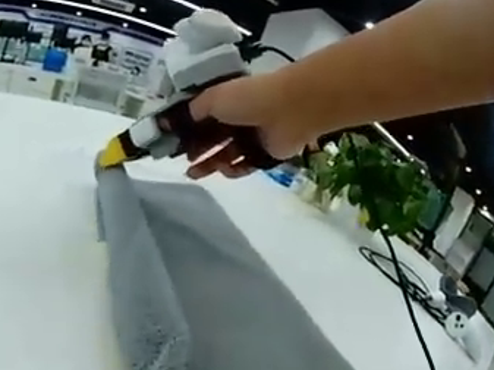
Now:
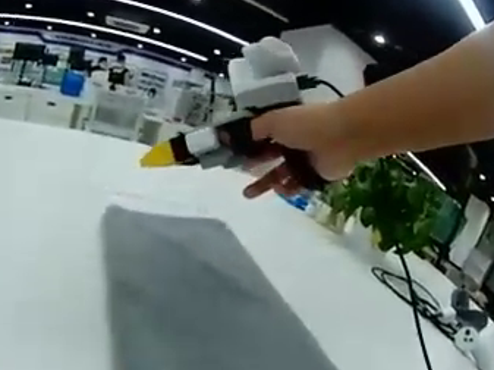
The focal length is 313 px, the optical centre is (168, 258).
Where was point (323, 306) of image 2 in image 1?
[315, 283]
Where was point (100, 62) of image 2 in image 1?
[83, 39]
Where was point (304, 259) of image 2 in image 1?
[292, 234]
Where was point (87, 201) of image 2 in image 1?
[64, 168]
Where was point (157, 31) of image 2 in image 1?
[143, 10]
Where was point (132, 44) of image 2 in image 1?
[117, 23]
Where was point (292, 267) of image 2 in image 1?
[281, 242]
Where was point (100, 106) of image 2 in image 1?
[82, 82]
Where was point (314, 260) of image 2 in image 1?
[303, 236]
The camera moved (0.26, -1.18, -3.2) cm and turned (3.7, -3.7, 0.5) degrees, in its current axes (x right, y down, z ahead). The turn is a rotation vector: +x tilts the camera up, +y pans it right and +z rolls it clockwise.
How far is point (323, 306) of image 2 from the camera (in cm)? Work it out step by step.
In image 1: (315, 283)
Lens distortion: too large to triangulate
Depth ≈ 41.1 cm
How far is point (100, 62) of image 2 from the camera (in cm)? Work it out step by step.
In image 1: (83, 39)
Lens distortion: too large to triangulate
Depth ≈ 521.3 cm
